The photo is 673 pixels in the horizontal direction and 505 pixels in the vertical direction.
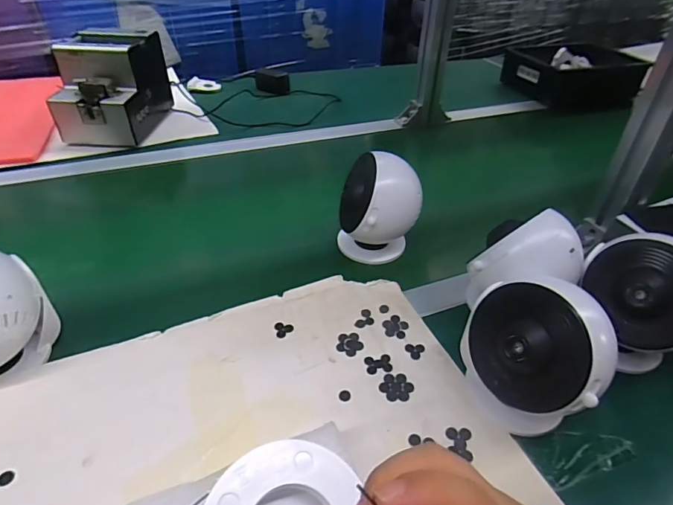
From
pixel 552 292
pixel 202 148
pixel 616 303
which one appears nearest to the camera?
pixel 552 292

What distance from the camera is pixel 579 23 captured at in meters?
1.611

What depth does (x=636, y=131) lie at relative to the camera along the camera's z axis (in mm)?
472

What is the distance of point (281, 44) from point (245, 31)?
101 mm

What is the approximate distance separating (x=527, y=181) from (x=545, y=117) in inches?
10.38

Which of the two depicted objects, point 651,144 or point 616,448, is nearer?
point 616,448

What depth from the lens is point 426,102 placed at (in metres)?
0.852

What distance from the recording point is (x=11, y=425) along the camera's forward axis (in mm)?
367

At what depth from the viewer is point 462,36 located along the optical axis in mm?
1400

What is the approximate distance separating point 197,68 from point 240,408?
987 mm

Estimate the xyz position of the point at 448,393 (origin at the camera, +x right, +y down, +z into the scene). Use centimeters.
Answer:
(10.1, 12.6, 39.5)

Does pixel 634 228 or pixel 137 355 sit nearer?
pixel 137 355

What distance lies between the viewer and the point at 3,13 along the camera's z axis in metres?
0.921

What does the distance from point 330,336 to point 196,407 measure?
137mm

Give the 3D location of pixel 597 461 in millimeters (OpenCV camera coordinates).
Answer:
(211, 169, 353)

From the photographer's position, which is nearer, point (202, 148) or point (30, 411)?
point (30, 411)

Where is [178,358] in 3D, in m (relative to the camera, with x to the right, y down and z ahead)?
(-0.146, 0.098, 0.417)

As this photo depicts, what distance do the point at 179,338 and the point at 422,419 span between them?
0.238 metres

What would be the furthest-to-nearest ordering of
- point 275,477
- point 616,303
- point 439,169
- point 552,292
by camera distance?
point 439,169, point 616,303, point 552,292, point 275,477

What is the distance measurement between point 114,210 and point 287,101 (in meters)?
0.561

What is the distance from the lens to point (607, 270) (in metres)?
0.405

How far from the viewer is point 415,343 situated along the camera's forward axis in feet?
1.443

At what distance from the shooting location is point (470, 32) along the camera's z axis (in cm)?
140.1
